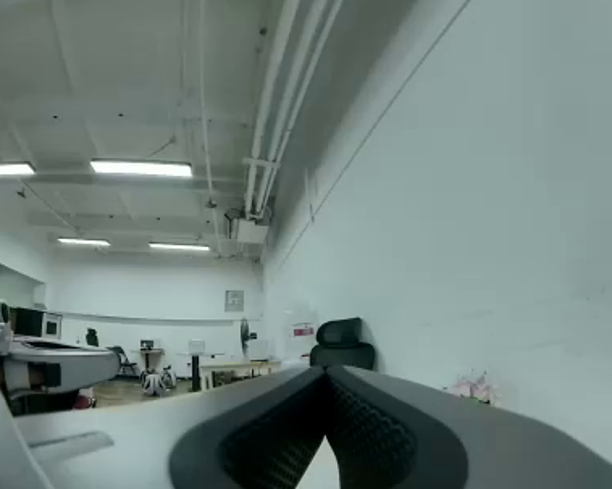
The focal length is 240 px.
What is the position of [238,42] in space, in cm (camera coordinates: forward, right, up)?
(203.0, -71.4, 202.0)

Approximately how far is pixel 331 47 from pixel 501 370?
2815 millimetres

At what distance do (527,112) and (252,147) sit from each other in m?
2.130

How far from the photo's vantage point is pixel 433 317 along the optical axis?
2.695ft

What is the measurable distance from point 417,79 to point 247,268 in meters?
5.687

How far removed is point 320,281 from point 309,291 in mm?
336

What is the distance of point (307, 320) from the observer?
6.785ft

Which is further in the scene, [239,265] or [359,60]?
[239,265]

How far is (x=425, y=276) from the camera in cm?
88.5

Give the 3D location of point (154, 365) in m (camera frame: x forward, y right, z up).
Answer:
(4.948, -3.609, -2.806)

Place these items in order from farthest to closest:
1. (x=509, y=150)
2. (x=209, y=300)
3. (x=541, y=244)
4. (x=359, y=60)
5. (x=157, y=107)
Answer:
(x=209, y=300), (x=157, y=107), (x=359, y=60), (x=509, y=150), (x=541, y=244)

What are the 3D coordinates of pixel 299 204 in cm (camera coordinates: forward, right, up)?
(283.2, -7.8, 47.2)

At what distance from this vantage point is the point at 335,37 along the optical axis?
6.489ft

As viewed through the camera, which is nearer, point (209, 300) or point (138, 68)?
point (138, 68)

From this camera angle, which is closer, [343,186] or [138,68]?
[343,186]

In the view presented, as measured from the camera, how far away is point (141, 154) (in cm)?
317.9

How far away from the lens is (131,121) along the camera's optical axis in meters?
2.647

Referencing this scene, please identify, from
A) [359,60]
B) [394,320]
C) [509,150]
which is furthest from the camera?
[359,60]

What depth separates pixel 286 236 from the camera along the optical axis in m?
3.406

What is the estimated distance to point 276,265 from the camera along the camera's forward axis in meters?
4.077

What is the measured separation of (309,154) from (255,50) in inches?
48.77

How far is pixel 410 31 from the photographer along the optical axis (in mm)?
935

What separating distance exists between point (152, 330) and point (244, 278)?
256.0cm
